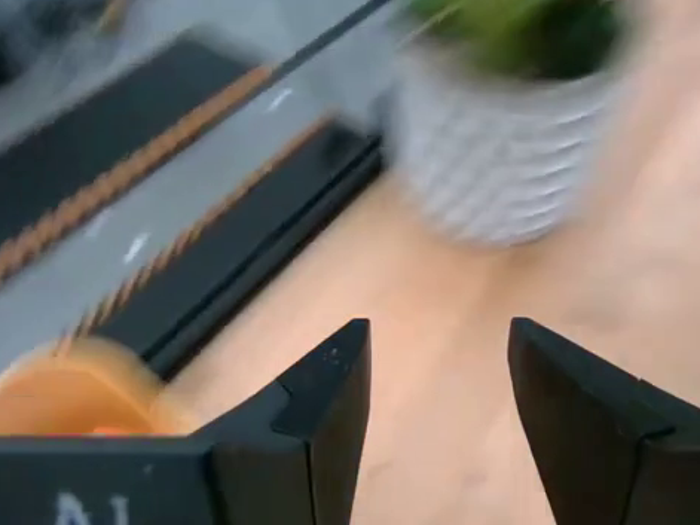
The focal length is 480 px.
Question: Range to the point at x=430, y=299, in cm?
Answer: about 29.1 cm

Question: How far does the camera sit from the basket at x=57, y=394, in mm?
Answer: about 215 mm

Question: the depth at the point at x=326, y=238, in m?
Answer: about 0.325 m

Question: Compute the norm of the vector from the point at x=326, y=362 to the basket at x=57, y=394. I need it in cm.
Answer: about 18.2 cm

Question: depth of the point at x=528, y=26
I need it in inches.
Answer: about 8.2 in

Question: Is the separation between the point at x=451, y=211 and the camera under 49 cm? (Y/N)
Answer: Y

